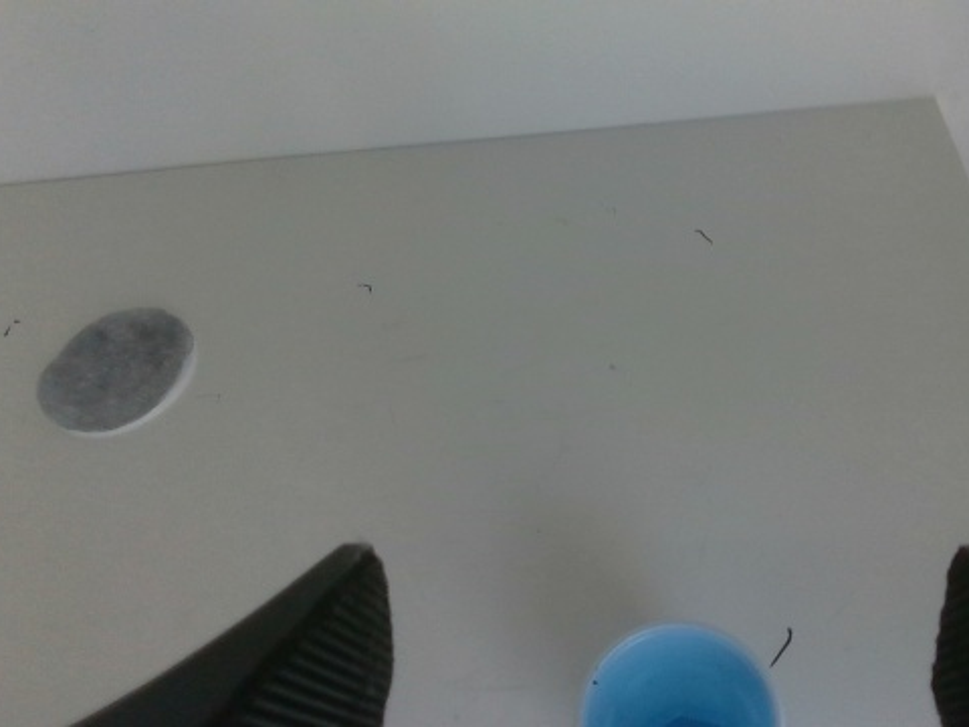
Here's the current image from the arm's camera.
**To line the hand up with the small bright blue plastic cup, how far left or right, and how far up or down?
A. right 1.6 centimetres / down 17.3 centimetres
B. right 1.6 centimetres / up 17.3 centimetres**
A

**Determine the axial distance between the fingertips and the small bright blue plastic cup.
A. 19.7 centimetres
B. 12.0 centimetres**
A

